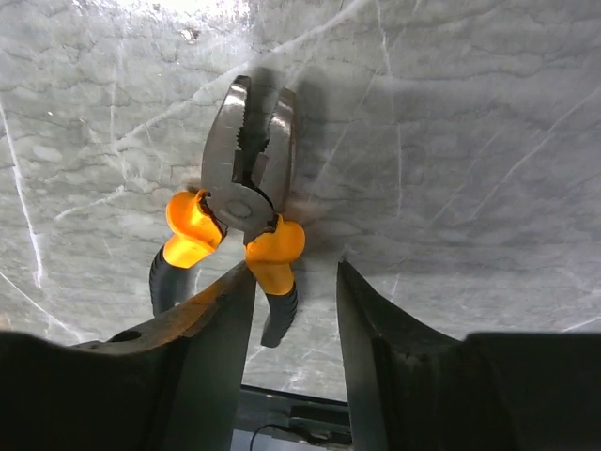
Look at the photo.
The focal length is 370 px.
So which is further, point 291,110 or point 133,175?
1. point 133,175
2. point 291,110
1.
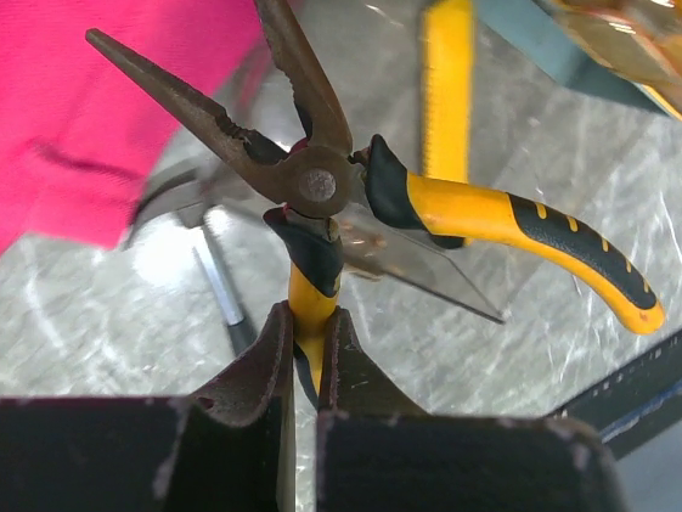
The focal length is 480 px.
So which is further, point 372,157 or point 77,363?
1. point 372,157
2. point 77,363
2.
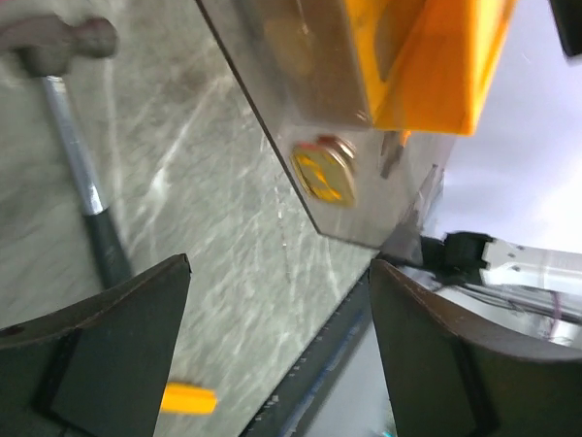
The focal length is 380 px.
So which is further, point 511,84 or point 458,349?
1. point 511,84
2. point 458,349
1.
